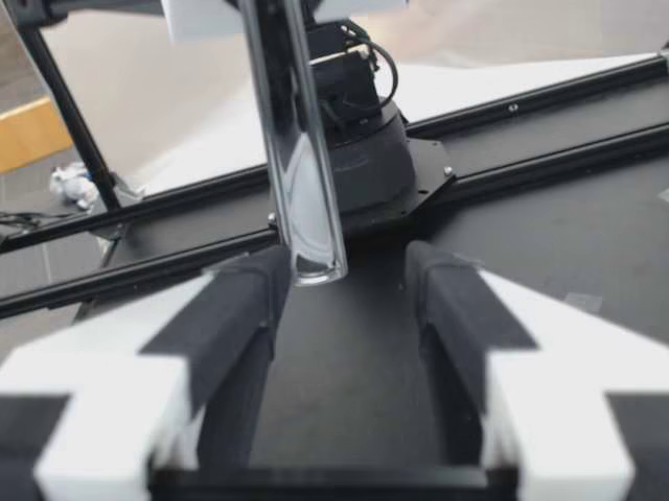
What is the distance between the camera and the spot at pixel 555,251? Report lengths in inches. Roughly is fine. 23 in
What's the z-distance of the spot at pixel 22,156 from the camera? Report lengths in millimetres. 3856 mm
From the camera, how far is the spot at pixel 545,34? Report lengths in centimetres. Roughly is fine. 91 cm
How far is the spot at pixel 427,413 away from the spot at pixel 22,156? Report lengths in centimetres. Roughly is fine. 394 cm
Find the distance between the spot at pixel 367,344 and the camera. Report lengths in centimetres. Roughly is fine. 53 cm
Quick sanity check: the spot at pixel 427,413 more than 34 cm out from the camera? yes
